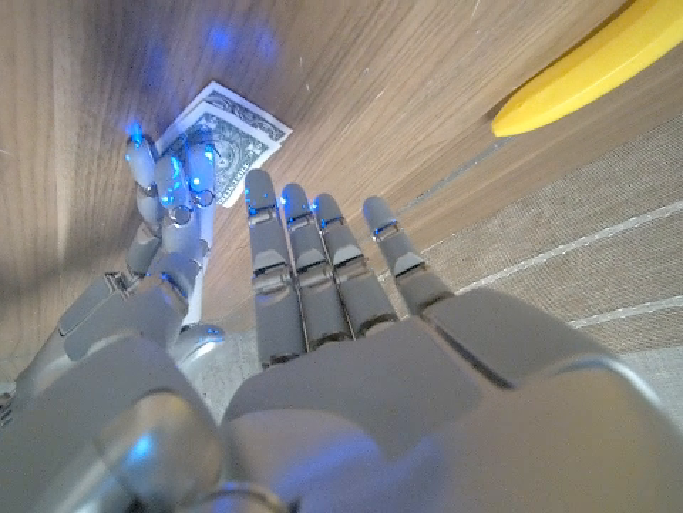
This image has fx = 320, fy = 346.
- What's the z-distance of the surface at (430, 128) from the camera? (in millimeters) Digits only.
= 270
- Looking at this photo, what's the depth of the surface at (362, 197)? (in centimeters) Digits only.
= 34.8
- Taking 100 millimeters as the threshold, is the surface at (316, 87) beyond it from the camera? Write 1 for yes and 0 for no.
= 1
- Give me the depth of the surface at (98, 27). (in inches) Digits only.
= 4.7
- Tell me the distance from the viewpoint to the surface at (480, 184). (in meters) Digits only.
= 0.441
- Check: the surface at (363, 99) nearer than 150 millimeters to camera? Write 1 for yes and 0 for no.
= 0
